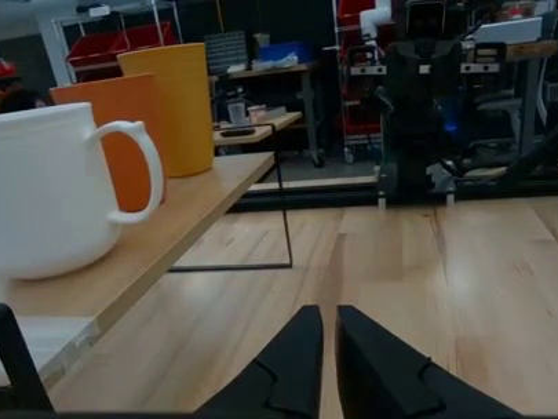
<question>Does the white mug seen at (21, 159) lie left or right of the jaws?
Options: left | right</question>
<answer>left</answer>
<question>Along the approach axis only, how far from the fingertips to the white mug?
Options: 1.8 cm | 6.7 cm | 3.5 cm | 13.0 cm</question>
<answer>13.0 cm</answer>
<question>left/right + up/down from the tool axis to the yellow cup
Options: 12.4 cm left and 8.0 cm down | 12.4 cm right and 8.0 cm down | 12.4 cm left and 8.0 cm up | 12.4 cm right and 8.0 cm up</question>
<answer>12.4 cm left and 8.0 cm up</answer>
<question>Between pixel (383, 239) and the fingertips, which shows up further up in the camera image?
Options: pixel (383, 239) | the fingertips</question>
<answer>pixel (383, 239)</answer>
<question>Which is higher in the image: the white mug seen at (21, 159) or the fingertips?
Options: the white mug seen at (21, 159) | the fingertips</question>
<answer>the white mug seen at (21, 159)</answer>
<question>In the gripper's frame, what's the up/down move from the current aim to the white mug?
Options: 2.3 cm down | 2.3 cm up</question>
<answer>2.3 cm up</answer>
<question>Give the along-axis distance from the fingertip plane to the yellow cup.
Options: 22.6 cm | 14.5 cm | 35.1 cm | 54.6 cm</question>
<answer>35.1 cm</answer>
